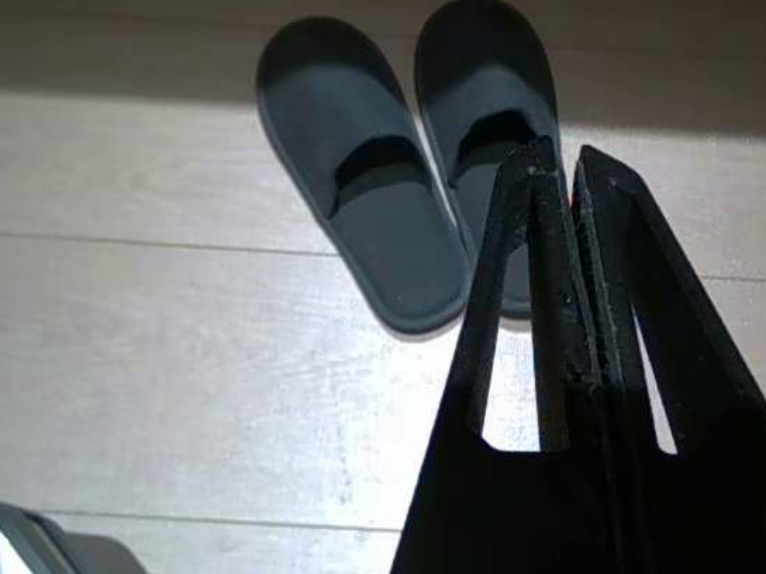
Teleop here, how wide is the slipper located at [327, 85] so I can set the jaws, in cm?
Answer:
9.8 centimetres
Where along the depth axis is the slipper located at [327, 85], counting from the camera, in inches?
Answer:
27.0 inches
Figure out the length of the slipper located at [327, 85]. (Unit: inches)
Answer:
10.6 inches
